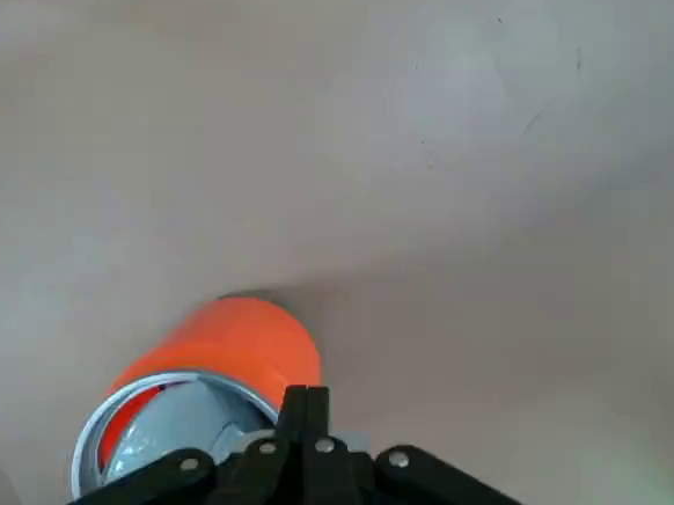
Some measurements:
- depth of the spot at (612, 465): 21.4 inches.
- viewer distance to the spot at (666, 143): 19.6 inches.
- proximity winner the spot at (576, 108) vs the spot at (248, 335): The spot at (248, 335).
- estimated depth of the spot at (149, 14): 18.8 inches.
